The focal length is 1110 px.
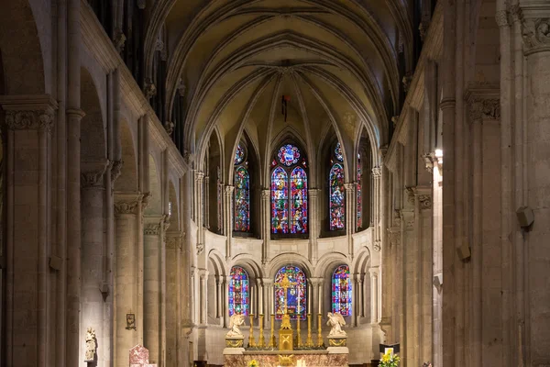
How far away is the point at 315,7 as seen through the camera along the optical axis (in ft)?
145

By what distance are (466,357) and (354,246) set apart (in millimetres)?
30896

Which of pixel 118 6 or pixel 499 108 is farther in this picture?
pixel 118 6

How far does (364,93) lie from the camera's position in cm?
4788

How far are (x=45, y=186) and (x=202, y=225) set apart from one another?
28.7 metres

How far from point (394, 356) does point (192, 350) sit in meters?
13.2

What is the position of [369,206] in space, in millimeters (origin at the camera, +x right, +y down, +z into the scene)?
(4509, 1111, 52969)

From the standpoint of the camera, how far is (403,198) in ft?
128

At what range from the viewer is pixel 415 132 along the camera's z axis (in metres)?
35.1

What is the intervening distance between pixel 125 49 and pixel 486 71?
14042 millimetres

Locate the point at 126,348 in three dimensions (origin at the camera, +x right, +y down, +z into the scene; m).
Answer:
(-4.43, 4.93, 33.38)

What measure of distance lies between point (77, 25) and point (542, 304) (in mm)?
12453

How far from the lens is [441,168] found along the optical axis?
29.1 metres

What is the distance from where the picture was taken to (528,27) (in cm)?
1653

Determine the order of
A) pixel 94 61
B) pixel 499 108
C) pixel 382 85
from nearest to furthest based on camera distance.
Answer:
1. pixel 499 108
2. pixel 94 61
3. pixel 382 85

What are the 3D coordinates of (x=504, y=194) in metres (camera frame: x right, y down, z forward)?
(3.47, 0.16, 16.84)

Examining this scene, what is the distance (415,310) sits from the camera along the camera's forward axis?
3359cm

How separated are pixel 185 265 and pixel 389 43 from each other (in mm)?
12118

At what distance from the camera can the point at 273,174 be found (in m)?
57.6

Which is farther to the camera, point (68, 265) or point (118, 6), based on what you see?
point (118, 6)

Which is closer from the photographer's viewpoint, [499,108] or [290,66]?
[499,108]

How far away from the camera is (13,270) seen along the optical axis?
2183 cm

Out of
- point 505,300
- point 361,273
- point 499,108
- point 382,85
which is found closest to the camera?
point 505,300
